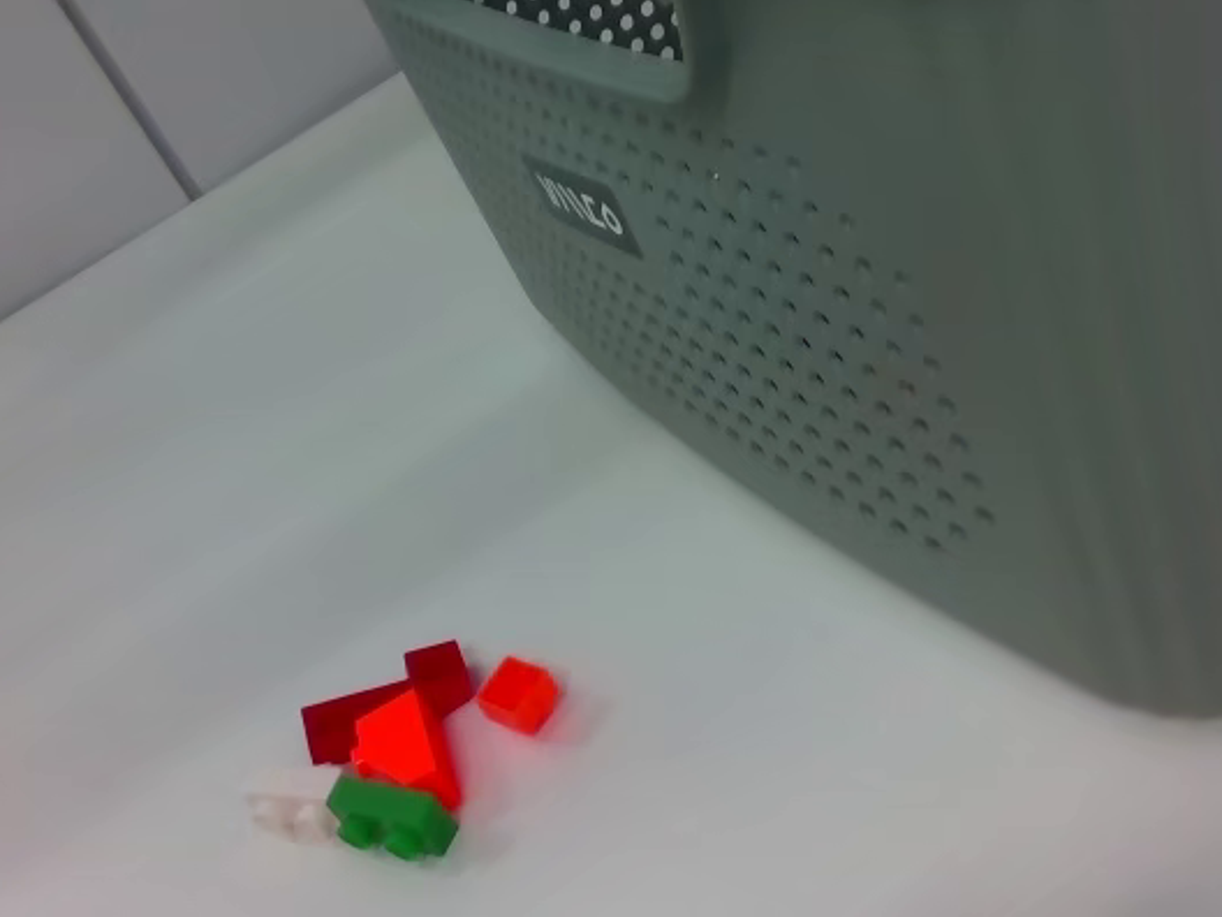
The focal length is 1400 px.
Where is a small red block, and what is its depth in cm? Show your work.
Position in the image: (519, 695)
Edges: (488, 679), (552, 711)
Apparent span = sqrt((552 - 488)^2 + (711 - 679)^2) = 72 px
Actual span ≈ 1.9 cm
Distance from the camera = focal length * actual span / apparent span = 1400 * 1.9 / 72 = 36.9 cm
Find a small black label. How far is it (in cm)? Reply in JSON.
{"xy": [579, 200], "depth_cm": 35.8}
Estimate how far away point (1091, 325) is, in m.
0.220
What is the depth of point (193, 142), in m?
0.775
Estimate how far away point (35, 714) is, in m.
0.475
